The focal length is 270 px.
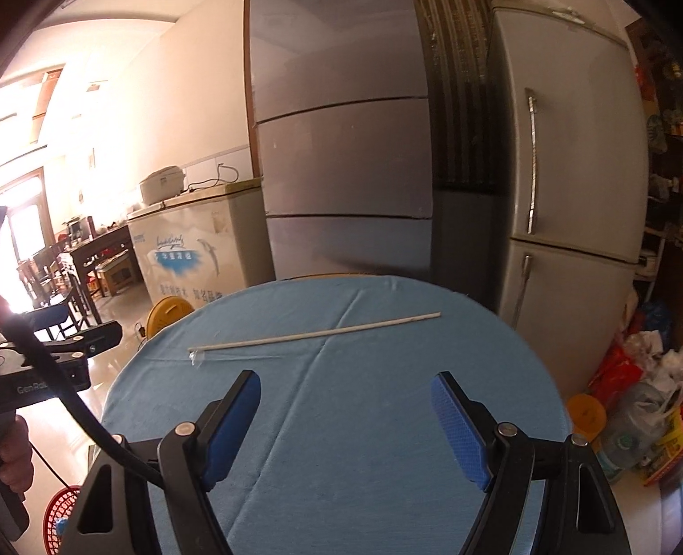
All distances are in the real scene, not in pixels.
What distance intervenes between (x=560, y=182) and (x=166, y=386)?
1042 millimetres

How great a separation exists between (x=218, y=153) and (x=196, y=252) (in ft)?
3.050

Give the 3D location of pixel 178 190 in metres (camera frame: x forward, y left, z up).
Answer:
(1.414, 1.003, 0.560)

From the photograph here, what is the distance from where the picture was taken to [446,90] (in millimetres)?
1102

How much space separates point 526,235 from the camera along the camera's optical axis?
24.88 inches

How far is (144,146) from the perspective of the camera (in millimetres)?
1947

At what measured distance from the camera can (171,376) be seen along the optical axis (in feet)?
1.448

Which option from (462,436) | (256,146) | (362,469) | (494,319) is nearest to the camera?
(462,436)

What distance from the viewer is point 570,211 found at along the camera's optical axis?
0.540m

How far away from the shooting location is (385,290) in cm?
70.1

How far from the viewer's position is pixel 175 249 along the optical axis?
128.7 cm

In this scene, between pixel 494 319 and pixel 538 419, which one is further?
pixel 494 319

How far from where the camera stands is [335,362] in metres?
0.466

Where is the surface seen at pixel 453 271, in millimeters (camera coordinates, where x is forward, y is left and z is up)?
(1422, -617, 42)

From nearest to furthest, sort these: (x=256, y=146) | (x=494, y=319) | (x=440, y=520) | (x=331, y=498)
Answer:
(x=440, y=520) < (x=331, y=498) < (x=494, y=319) < (x=256, y=146)

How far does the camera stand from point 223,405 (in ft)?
0.264

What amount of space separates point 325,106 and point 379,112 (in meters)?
0.163

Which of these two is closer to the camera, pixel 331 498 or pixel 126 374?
pixel 331 498

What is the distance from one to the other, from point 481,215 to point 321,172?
0.897m

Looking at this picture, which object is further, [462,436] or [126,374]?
[126,374]

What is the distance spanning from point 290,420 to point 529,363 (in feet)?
1.407

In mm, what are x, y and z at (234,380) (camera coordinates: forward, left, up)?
(434, 192, -180)

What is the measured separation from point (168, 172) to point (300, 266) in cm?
115.1
